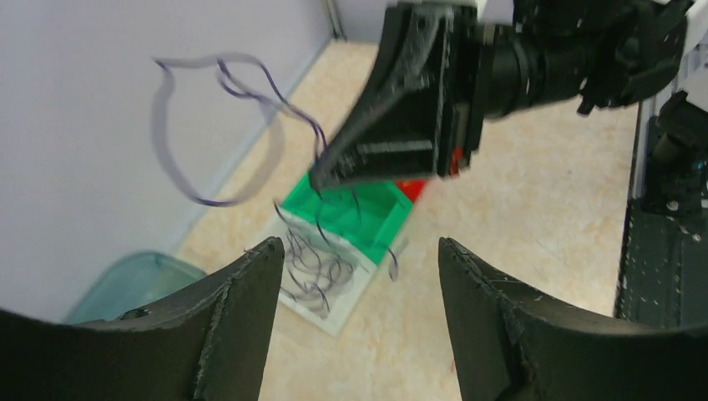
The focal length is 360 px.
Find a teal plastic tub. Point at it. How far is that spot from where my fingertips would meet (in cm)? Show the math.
Where the fingertips would meet: at (359, 247), depth ≈ 14.9 cm
Teal plastic tub: at (149, 275), depth ≈ 60.4 cm
Ahead = object depth - fingertip depth = 60.4 - 14.9 = 45.5 cm
Right of the fingertips ≈ -35.6 cm
Down from the fingertips ≈ 10.7 cm
Straight-line distance = √(ahead² + right² + down²) = √(45.5² + (-35.6)² + 10.7²) = 58.8 cm
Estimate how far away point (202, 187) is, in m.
0.737
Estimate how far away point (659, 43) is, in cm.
24.1
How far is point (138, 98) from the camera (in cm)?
57.8
